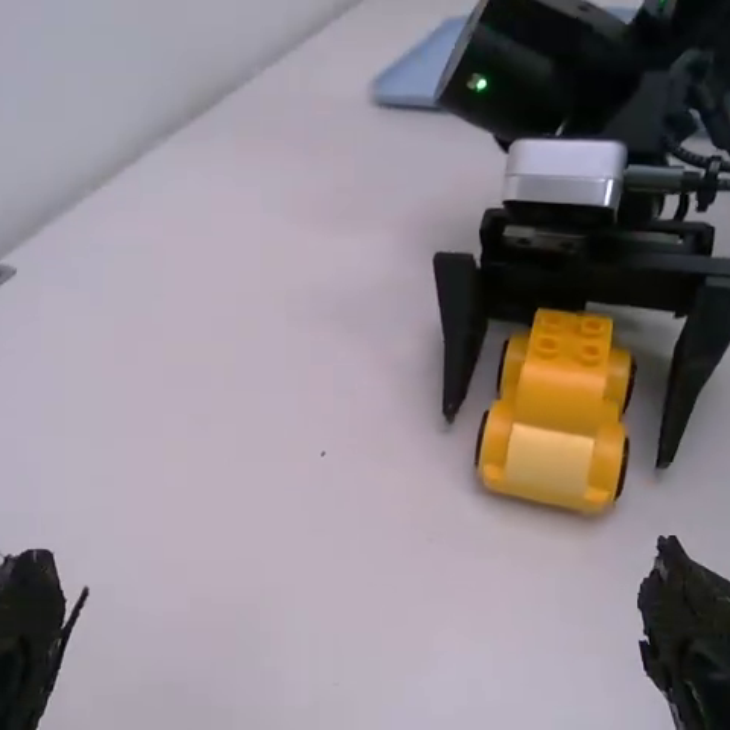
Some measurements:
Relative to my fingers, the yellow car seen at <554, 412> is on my right.
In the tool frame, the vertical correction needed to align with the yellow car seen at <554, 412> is 1.8 inches down.
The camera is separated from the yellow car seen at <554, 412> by 9.3 inches.
